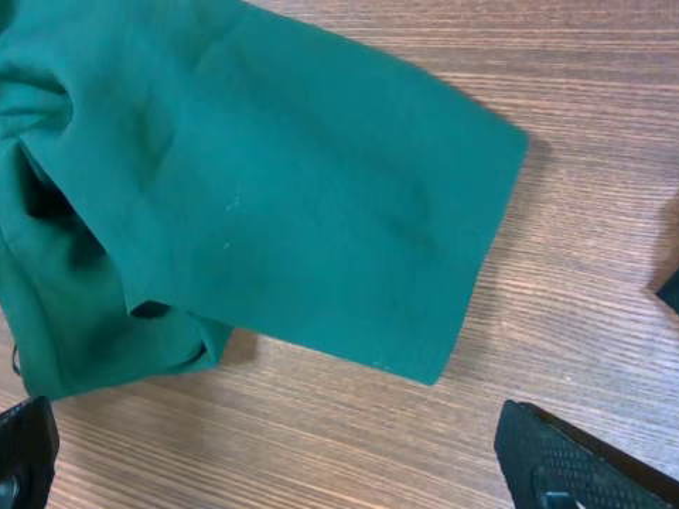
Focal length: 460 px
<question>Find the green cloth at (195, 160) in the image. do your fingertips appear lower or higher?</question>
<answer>lower</answer>
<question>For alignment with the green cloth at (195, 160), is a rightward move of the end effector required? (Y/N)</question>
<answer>N</answer>
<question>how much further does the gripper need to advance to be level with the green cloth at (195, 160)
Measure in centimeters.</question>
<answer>~19.7cm</answer>
